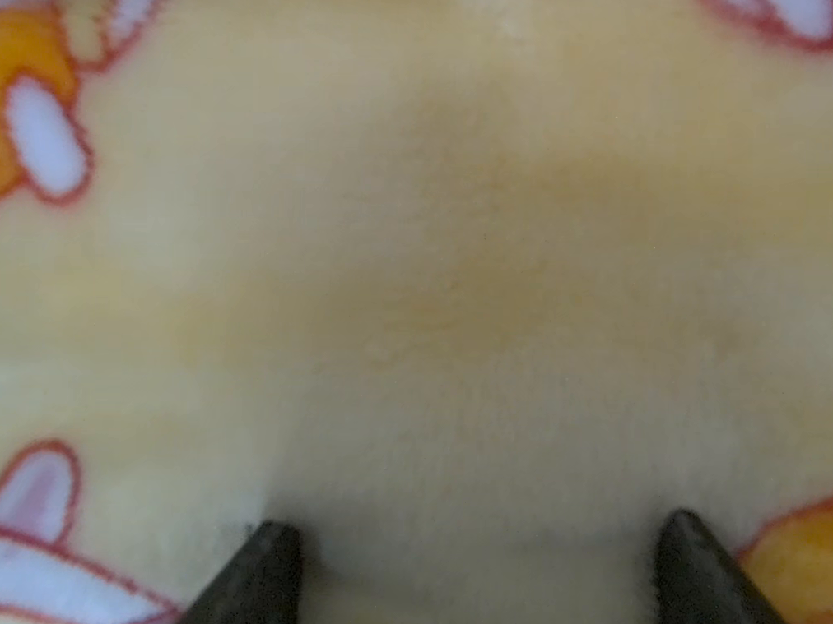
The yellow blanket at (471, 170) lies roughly 6 cm from the fingertips.
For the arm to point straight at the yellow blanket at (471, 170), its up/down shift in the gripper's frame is 5 cm up.
